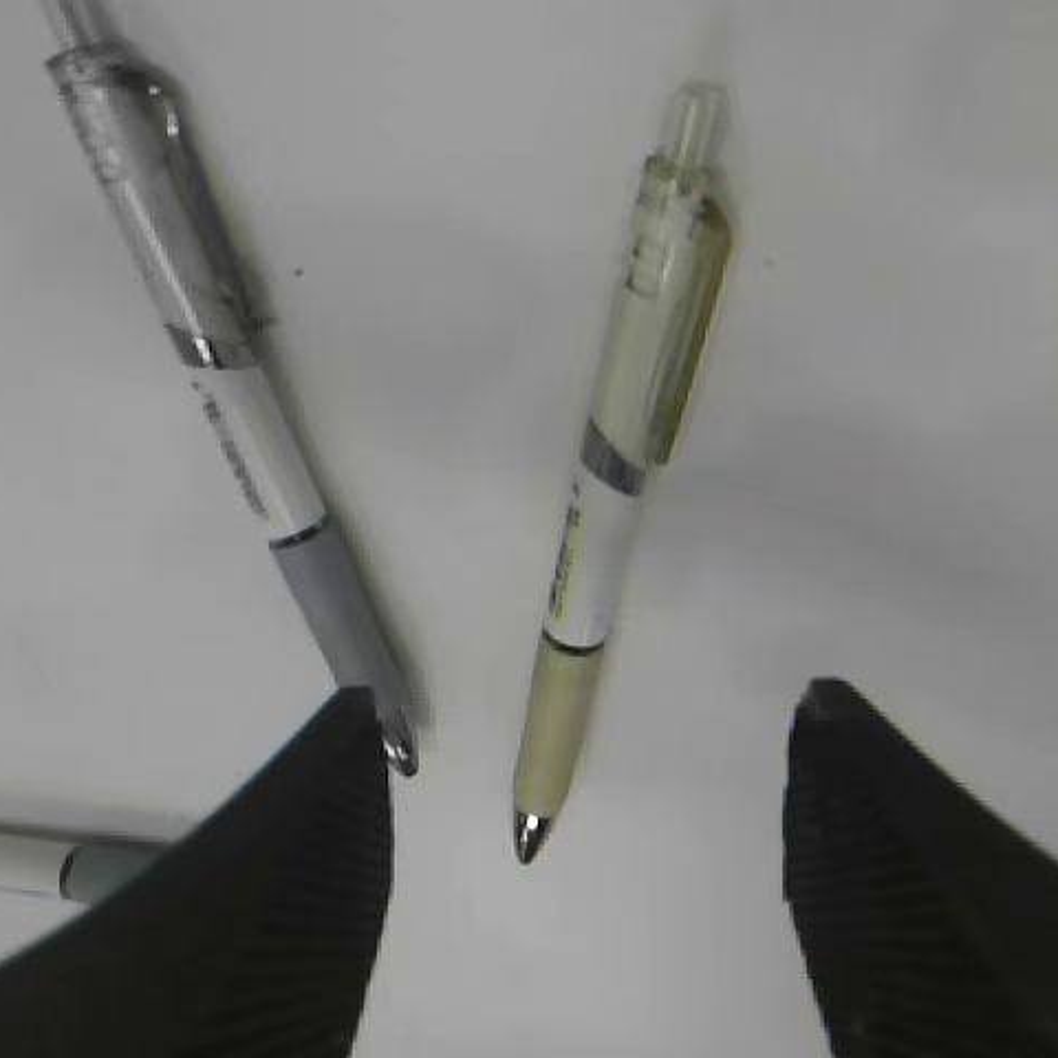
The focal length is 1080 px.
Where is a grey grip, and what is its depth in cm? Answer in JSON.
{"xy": [325, 578], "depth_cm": 19.5}
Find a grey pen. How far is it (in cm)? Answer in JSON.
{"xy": [124, 104], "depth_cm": 16.8}
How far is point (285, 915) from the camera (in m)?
0.08
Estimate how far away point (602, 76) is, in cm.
16.4
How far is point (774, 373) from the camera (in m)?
0.18
